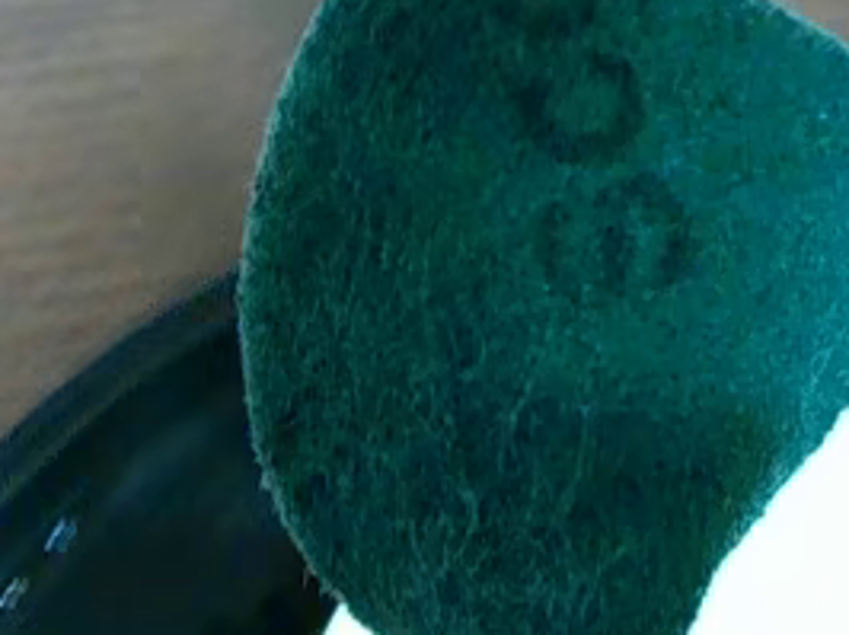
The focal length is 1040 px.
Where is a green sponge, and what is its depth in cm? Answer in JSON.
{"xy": [623, 218], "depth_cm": 7.4}
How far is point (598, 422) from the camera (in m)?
0.073
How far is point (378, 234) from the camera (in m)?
0.075
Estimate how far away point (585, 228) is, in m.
0.074
